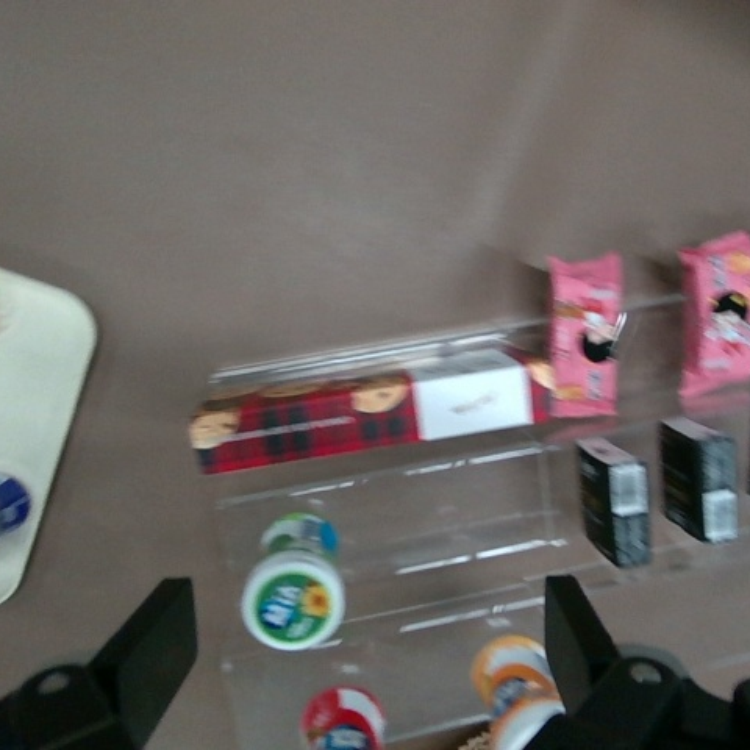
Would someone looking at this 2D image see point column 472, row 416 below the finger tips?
no
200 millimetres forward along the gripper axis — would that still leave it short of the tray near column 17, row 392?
yes
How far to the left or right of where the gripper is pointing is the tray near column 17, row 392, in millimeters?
left 298 millimetres
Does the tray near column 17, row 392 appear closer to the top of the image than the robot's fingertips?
yes
